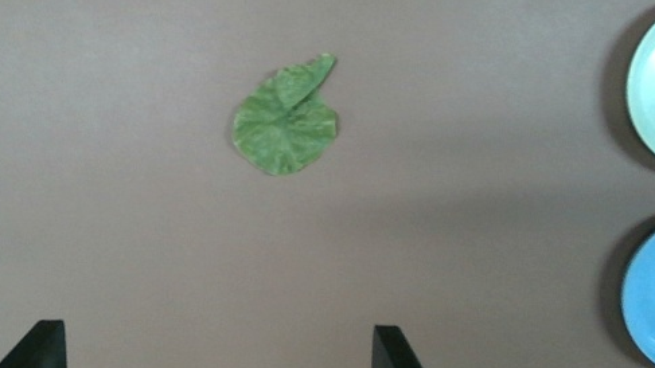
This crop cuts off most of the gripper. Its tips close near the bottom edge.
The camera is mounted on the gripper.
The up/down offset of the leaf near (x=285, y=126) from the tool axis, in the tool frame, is 2.1 inches up.
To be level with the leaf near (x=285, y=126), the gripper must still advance 17.4 inches.
